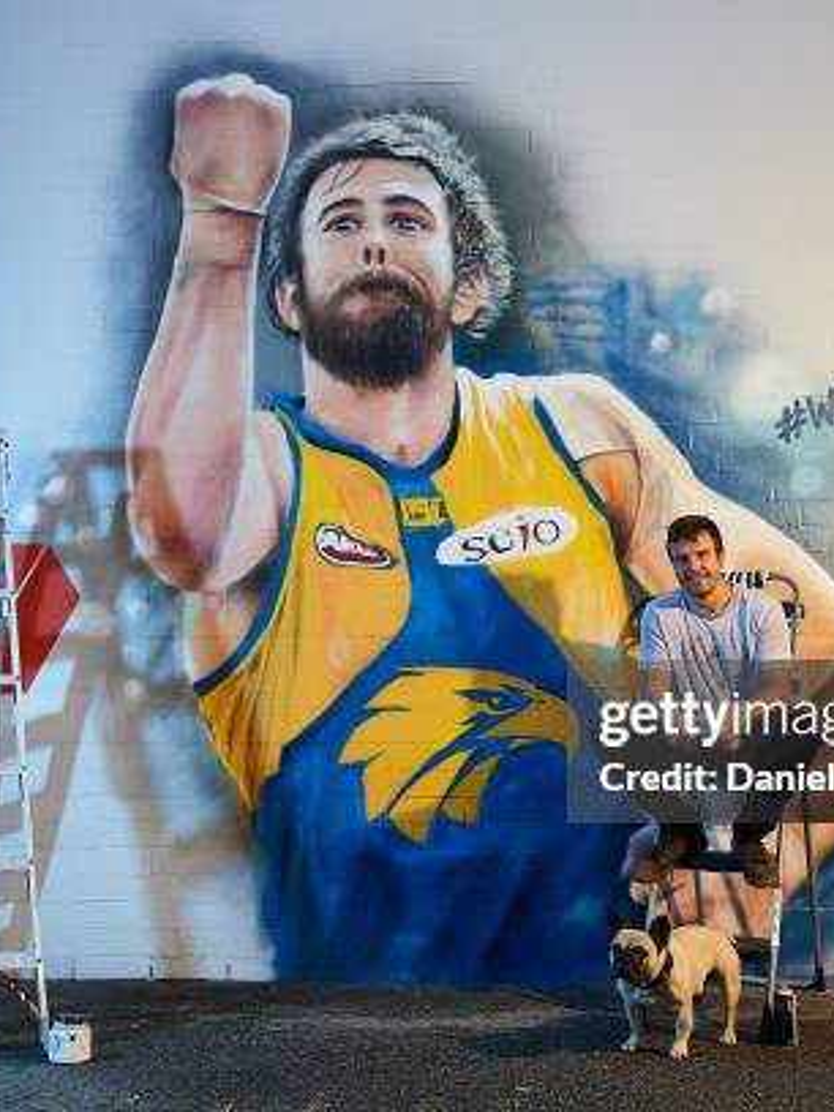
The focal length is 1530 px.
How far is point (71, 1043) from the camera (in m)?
5.152
